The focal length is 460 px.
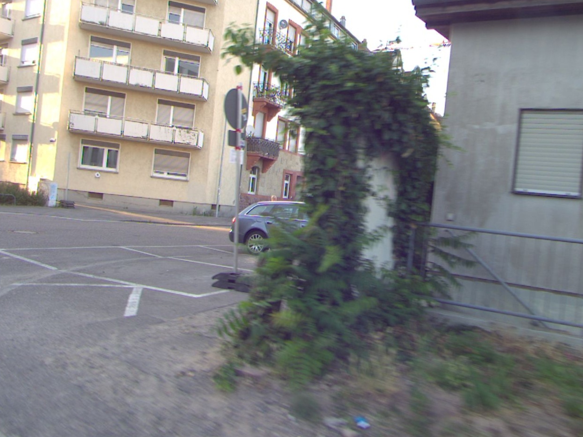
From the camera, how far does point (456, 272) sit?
5.77 metres

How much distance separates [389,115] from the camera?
154 inches

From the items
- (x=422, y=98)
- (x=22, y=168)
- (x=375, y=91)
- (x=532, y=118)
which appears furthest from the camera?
(x=22, y=168)

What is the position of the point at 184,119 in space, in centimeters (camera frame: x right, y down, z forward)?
(-631, -570, 2823)

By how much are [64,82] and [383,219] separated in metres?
27.0

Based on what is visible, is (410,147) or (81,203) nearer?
(410,147)

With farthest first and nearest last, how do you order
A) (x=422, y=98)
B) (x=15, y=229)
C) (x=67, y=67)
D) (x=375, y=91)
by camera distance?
(x=67, y=67)
(x=15, y=229)
(x=422, y=98)
(x=375, y=91)

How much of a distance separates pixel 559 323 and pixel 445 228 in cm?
190

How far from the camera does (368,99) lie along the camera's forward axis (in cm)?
364

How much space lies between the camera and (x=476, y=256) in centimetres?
562

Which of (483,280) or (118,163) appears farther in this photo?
(118,163)

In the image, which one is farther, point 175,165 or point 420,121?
point 175,165

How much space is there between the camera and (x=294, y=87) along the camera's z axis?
12.9 feet

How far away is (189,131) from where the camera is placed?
28.3 metres

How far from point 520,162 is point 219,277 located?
516cm

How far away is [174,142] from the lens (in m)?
27.0

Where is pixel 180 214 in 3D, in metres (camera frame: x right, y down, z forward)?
(-6.58, -0.26, 28.40)

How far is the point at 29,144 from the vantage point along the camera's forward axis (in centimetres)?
2882

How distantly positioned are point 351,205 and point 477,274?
2723mm

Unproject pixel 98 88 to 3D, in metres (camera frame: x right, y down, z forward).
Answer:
(-10.78, -7.08, 27.24)

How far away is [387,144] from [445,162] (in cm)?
211

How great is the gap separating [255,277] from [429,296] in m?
4.06

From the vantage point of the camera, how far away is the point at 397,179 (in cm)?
481
